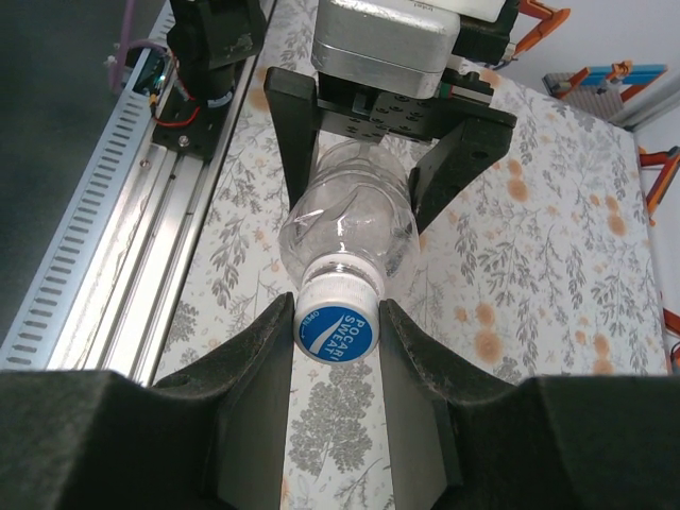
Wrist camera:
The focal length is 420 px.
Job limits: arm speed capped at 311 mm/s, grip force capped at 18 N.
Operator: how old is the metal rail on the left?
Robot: Can't tell from a photo.
Operator: Where along the depth axis is the surface at (498, 186), counting from the camera? Answer in a sentence.
Robot: From where the picture was taken, the surface at (498, 186) is about 64.2 cm away.
Operator: What is the distance between the camera and the blue cap at pixel (335, 330)? Answer in a sentence.
Robot: The blue cap at pixel (335, 330) sits 13.6 cm from the camera.
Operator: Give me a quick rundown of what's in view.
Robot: A clear plastic bottle is held between the black fingers of another gripper, with its cap pointing toward the camera's own dark jaws. Below is a white surface with a grey leaf pattern and orange dots. A metal rail runs along the left, and some orange and blue parts show at the upper right.
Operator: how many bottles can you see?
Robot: There is one bottle.
Operator: Tell me the distance between the camera and the surface at (162, 306). Answer in a sentence.
Robot: Relative to the camera, the surface at (162, 306) sits at a depth of 42.7 cm.
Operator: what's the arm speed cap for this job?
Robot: 311 mm/s
Operator: How far off is the surface at (574, 104) from whoever took this picture? Answer in a sentence.
Robot: Judging by eye, the surface at (574, 104) is 85.5 cm from the camera.
